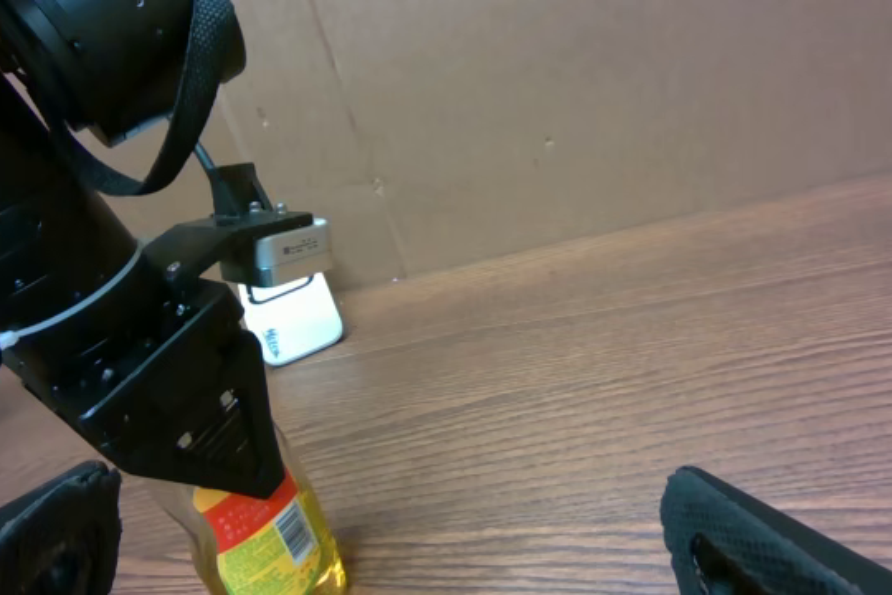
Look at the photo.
Is the gripper currently to the right of the bottle at (263, 539), so that it must move left? Return JSON.
Answer: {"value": true}
If the end effector travels 22 centimetres straight along where it's pointed, does it stop short of the bottle at (263, 539)? Return JSON.
Answer: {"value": false}
